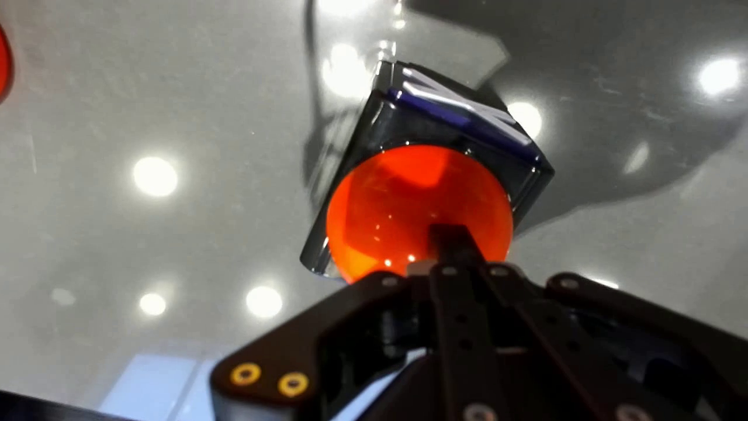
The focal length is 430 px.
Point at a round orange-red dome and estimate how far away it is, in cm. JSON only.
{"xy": [397, 199], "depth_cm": 17.5}
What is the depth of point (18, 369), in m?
0.422
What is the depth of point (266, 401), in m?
0.082
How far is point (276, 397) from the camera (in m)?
0.084
